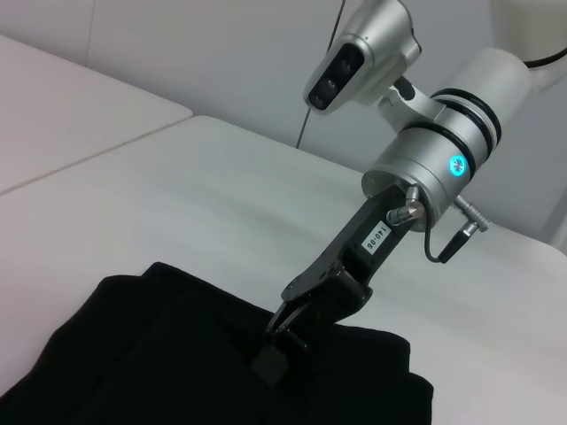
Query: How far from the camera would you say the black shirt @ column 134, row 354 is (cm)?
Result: 34.3
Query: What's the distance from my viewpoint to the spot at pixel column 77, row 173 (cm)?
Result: 55.6
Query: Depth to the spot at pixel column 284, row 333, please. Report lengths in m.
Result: 0.367
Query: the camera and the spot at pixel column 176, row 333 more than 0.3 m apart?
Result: Yes.
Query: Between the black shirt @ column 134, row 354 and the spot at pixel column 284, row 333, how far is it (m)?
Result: 0.099
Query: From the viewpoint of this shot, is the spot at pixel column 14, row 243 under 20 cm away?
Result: No.
